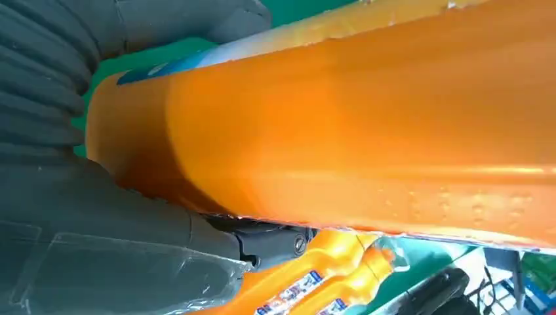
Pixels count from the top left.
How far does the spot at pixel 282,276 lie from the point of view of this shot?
about 309 mm
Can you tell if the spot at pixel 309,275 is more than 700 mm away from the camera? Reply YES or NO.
NO
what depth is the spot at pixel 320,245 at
about 311 mm
